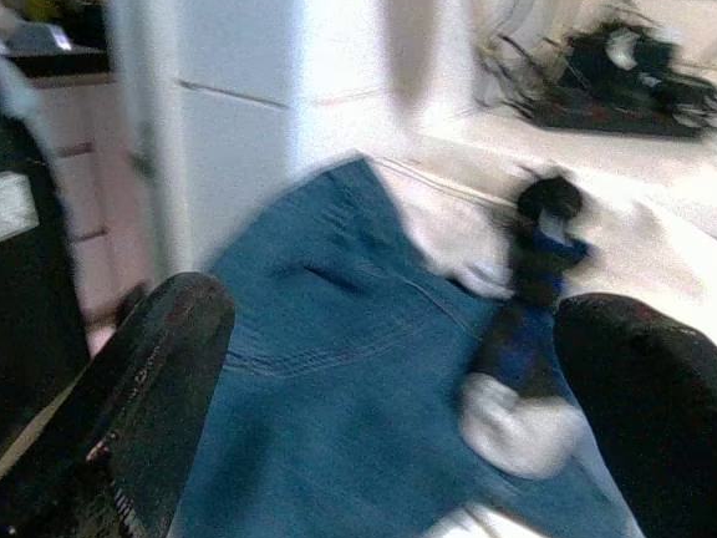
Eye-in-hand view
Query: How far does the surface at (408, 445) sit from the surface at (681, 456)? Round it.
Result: ~19 centimetres
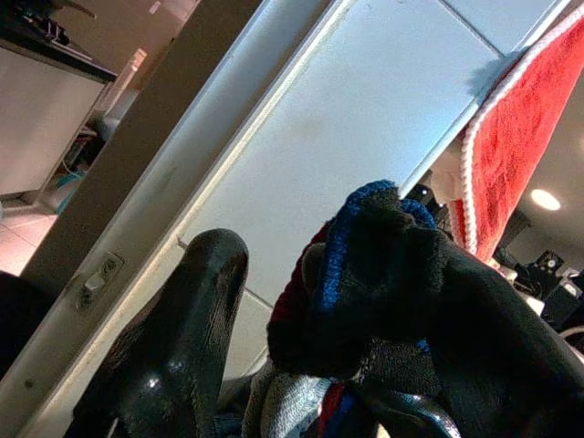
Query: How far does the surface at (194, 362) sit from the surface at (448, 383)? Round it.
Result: ~5 centimetres
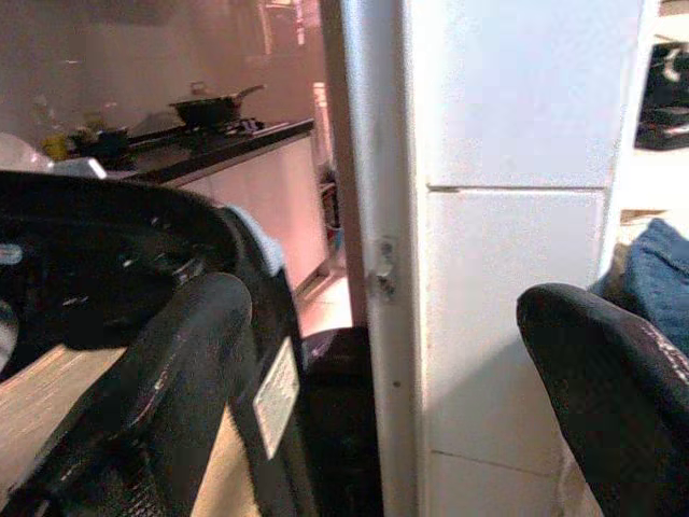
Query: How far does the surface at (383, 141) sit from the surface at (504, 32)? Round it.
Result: ~10 centimetres
